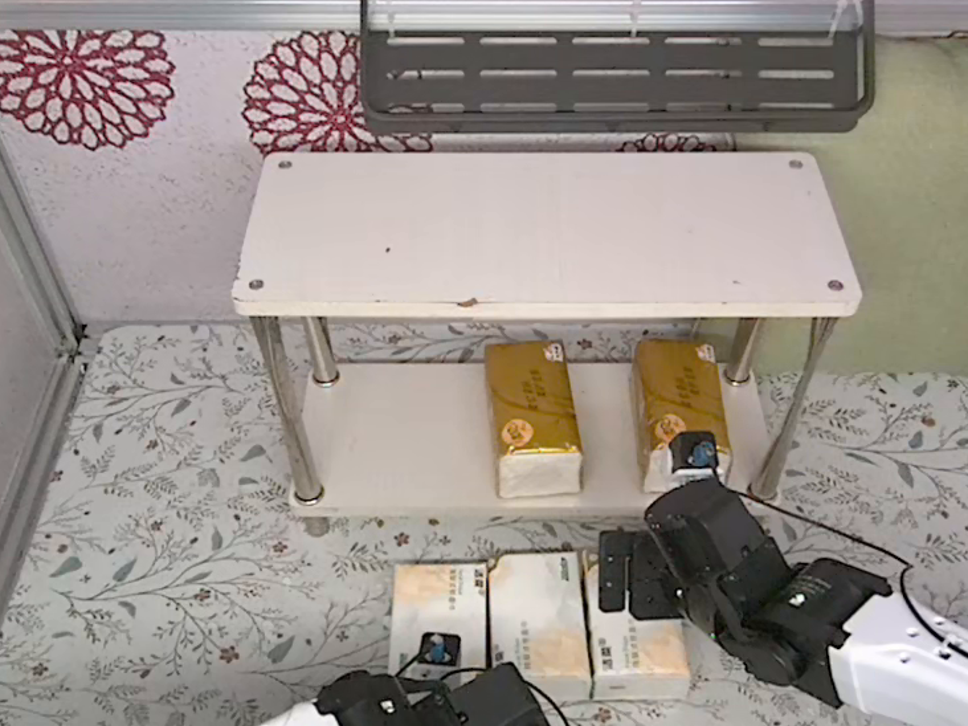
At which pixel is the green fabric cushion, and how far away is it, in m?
(964, 190), 0.999 m
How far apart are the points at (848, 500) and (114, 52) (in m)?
0.90
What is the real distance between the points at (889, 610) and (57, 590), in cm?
79.9
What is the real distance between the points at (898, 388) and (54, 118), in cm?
100.7
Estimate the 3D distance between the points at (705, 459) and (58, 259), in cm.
85.6
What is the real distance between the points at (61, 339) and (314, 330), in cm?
42.5
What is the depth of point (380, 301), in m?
0.78
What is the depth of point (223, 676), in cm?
94.8
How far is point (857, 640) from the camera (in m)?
0.57
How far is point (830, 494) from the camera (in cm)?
108.5
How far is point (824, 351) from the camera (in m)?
0.84
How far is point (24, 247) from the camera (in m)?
1.16
